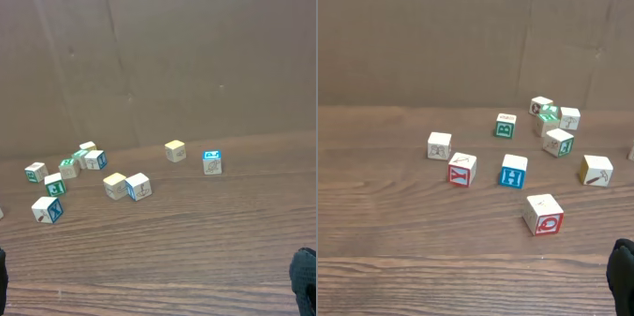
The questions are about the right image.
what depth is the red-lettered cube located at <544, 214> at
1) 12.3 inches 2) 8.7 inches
1)
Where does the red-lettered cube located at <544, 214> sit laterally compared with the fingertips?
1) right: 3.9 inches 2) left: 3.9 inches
1)
